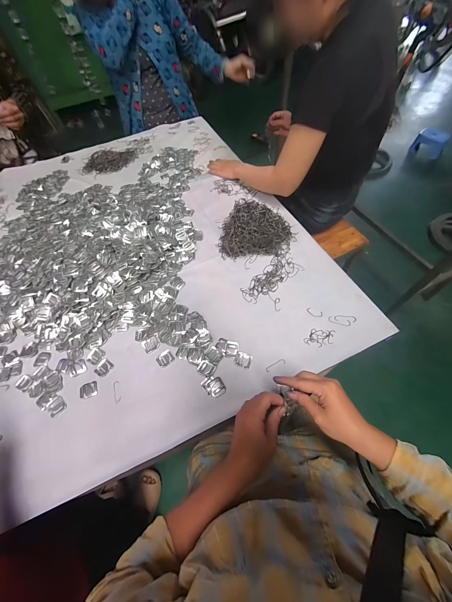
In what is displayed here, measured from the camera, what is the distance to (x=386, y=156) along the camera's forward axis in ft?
7.16

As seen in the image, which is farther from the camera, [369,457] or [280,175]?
[280,175]

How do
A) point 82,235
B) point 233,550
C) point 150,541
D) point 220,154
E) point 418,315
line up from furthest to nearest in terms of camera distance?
point 418,315
point 220,154
point 82,235
point 150,541
point 233,550

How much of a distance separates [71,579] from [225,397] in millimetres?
420

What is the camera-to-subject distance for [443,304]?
1.40m

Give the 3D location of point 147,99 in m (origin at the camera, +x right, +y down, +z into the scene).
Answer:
(-0.342, -0.883, 1.046)

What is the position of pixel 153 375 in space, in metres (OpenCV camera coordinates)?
(-0.155, 0.158, 0.509)

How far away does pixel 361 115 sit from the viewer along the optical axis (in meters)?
0.55

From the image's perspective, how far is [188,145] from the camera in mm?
977

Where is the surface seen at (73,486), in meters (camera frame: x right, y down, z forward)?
(-0.263, 0.321, 0.413)

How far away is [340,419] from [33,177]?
1251 millimetres

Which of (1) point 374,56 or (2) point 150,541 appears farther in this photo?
(1) point 374,56

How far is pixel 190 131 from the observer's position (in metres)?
1.04

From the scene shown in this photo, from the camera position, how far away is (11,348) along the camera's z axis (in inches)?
22.13

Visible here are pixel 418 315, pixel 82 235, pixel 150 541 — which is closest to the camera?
pixel 150 541

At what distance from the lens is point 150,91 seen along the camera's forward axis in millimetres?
1032

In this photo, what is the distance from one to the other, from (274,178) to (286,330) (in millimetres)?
444

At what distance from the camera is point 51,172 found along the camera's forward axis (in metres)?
0.93

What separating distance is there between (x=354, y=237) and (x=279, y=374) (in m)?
0.68

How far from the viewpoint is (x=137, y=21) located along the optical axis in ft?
2.97

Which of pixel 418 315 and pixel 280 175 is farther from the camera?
pixel 418 315

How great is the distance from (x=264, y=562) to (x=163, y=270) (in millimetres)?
573

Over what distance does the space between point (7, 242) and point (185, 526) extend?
904mm
